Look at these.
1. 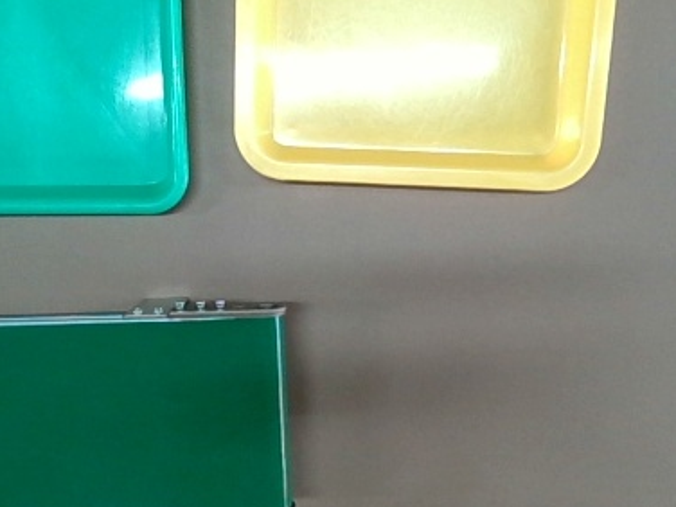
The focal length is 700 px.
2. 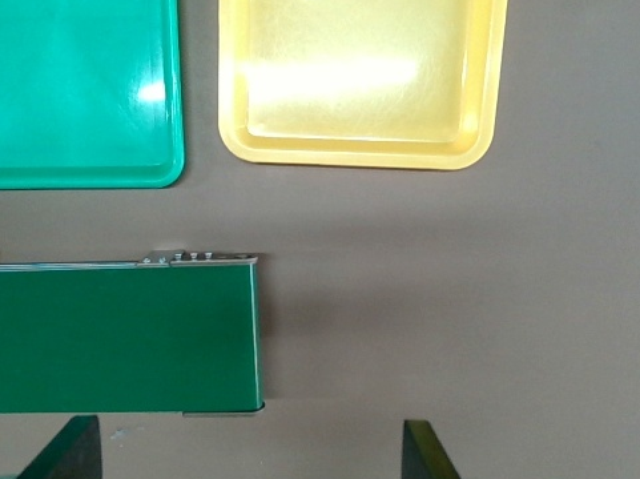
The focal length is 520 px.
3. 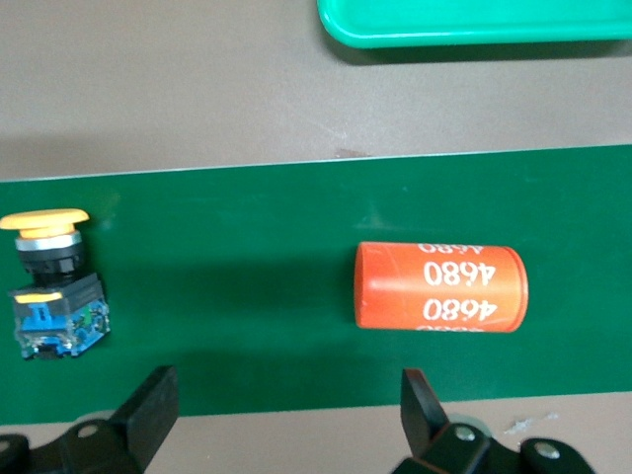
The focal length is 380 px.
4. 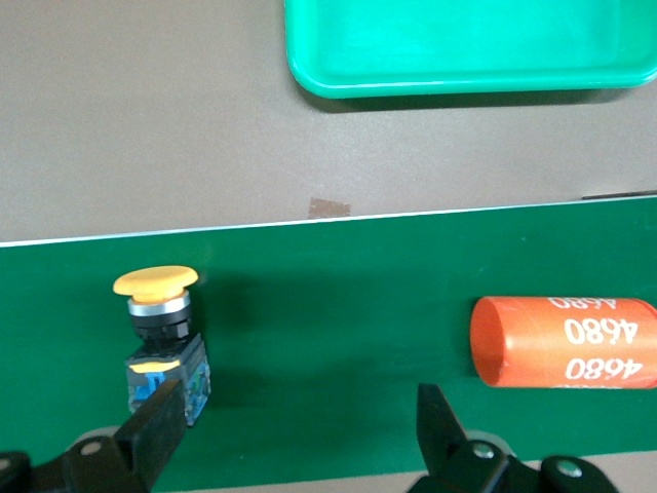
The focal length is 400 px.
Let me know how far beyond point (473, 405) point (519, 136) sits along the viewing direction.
6.0 centimeters
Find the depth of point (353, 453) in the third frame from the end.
59.6 centimeters
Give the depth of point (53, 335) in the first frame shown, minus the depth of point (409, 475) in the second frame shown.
35.0 centimeters
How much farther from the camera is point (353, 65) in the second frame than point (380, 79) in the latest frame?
25.1 centimeters
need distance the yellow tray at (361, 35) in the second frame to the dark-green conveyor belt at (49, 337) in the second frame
42.6 centimeters
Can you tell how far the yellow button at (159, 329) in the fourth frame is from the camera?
18.8 centimeters
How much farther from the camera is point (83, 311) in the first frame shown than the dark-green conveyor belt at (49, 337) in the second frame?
7.3 centimeters
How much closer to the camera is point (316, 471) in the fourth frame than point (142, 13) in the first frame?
30.3 centimeters
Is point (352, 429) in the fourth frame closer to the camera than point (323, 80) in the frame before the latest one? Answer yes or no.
yes
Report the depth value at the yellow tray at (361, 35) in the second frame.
50.8 centimeters
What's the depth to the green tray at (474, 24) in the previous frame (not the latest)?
27.1 centimeters
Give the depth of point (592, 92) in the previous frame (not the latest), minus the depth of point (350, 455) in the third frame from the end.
-31.8 centimeters
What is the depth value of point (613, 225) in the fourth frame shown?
22.0 centimeters
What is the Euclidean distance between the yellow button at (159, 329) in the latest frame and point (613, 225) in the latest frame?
24.7 centimeters
